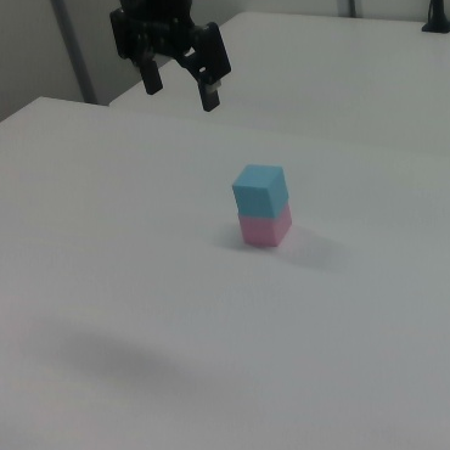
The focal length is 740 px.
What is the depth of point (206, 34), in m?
0.779
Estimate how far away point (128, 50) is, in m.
0.863
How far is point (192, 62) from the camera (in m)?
0.809
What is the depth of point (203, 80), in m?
0.812
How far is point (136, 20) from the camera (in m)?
0.777
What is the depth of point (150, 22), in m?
0.775
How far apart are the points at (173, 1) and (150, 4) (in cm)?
2.4
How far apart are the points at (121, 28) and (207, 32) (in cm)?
12.7
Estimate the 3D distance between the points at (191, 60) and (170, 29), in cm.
3.9
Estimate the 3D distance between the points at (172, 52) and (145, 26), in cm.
4.6
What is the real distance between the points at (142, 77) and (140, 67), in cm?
1.2
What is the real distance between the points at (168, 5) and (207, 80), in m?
0.092
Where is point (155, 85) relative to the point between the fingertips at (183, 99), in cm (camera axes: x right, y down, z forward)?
-3.7, -1.8, 1.6
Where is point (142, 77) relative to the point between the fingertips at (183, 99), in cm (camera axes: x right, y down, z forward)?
-4.8, -2.6, 0.2
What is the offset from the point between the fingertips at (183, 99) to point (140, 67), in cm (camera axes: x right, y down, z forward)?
-5.0, -3.7, 0.0
